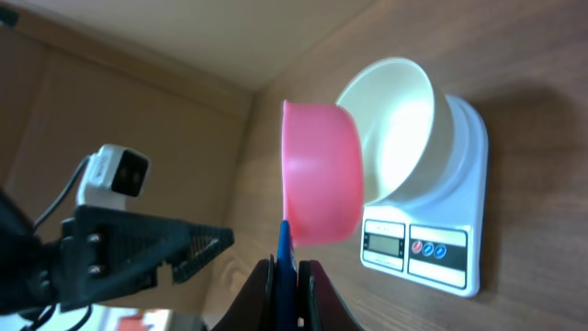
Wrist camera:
Longest visible extent of the pink scoop?
=> 0.058 m.
Looking at this photo, is the pink scoop or the white bowl farther from where the picture was taken?
=> The white bowl.
What depth does the camera see the scale at?
=> 0.328 m.
Based on this photo, what's the distance between the white bowl at [397, 106] and the scale at [421, 234]?
=> 0.157 m.
